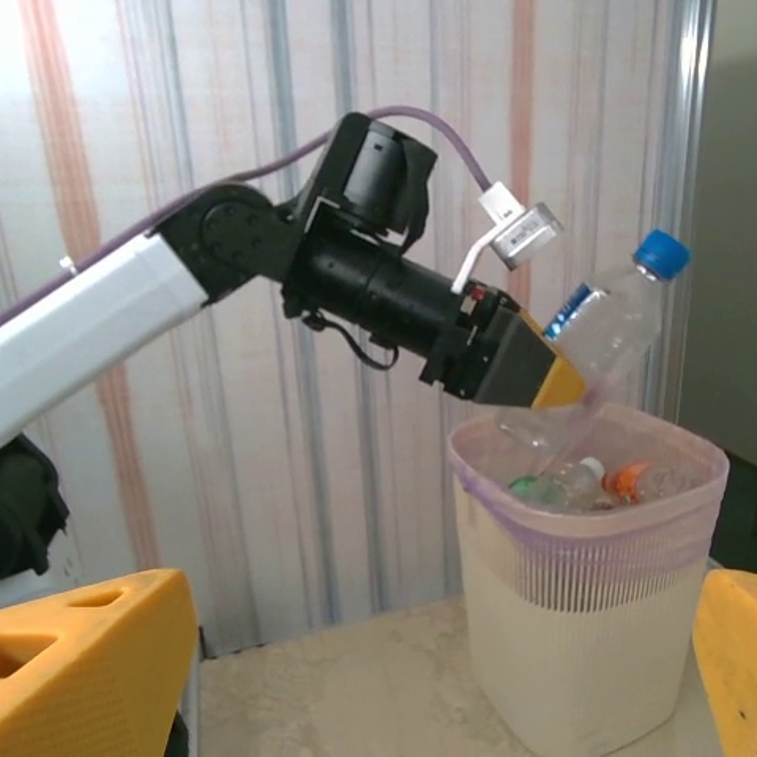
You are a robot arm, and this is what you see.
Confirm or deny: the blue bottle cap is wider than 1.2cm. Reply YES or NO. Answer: YES.
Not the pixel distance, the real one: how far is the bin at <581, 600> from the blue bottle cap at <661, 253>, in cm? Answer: About 32cm.
